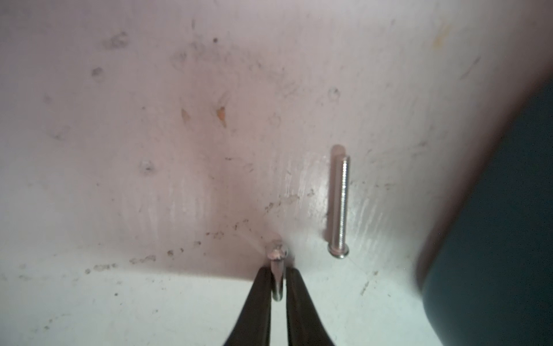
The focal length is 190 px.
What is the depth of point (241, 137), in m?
0.072
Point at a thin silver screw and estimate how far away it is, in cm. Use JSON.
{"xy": [338, 249], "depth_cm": 9.2}
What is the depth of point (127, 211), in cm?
8.0
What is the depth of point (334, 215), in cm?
8.7
